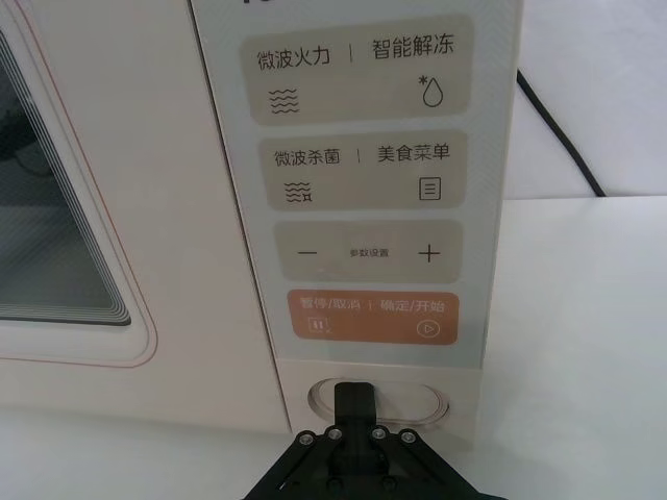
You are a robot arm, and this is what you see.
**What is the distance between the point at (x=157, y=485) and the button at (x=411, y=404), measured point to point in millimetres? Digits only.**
128

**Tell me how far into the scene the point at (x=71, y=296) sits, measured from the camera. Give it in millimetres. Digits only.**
178

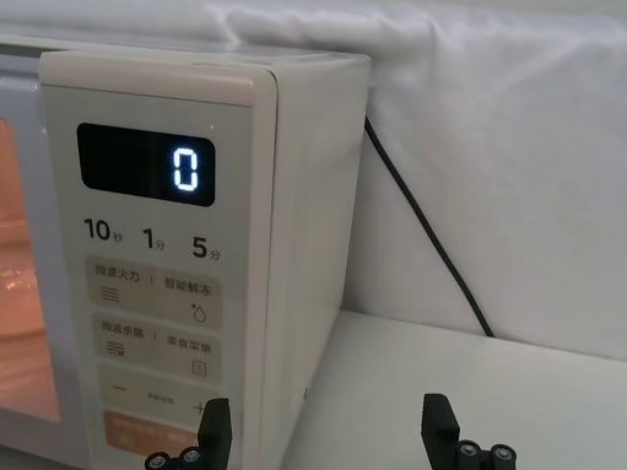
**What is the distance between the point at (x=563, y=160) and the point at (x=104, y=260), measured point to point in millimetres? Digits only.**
376

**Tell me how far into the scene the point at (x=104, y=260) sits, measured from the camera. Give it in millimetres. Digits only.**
189

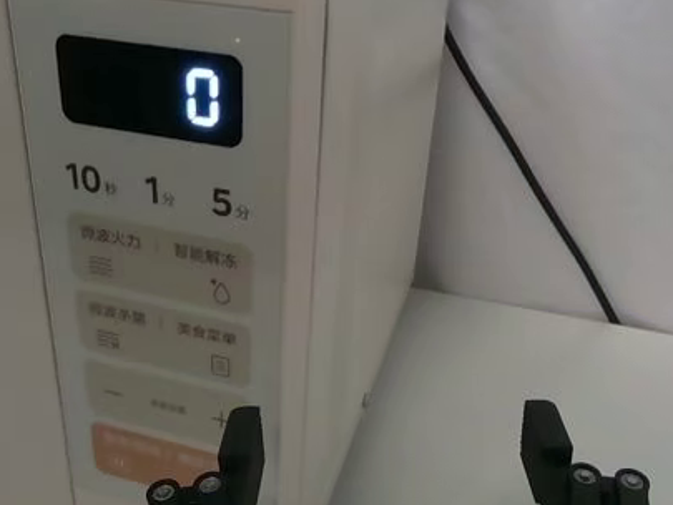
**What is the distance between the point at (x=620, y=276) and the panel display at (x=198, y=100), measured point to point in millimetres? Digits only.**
393

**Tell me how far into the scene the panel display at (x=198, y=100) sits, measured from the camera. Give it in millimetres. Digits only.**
167

